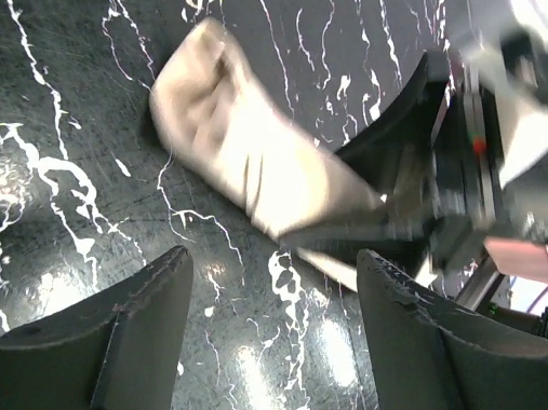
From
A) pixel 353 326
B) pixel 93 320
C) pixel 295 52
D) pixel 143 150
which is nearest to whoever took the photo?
pixel 93 320

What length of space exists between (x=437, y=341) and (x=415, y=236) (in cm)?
12.6

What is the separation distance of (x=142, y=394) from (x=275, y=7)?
237mm

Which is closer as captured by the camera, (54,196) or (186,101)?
(54,196)

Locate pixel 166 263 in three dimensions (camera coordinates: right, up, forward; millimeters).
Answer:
(-32, -17, 126)

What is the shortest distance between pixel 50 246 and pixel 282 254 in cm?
14.4

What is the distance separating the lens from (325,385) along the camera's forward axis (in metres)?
0.327

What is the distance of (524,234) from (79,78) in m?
0.214

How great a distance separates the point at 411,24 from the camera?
0.380 meters

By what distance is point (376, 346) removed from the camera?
0.117m

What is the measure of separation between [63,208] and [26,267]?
0.028 metres

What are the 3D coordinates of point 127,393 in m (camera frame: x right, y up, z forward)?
(-0.029, -0.037, 0.082)

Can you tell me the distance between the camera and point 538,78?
0.132m

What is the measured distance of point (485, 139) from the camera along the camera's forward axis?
173mm

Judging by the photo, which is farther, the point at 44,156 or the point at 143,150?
the point at 143,150

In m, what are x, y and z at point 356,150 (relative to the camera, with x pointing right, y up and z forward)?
(0.047, 0.031, 0.241)

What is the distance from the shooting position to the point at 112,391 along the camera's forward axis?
0.075 metres

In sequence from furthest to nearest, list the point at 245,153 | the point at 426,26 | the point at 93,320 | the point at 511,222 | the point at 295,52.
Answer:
the point at 426,26
the point at 295,52
the point at 245,153
the point at 511,222
the point at 93,320

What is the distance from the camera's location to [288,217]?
9.63 inches

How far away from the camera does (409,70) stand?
1.257ft

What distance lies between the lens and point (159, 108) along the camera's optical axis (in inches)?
8.15

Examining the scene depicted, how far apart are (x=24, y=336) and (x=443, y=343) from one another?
2.81 inches

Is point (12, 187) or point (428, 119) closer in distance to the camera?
point (12, 187)
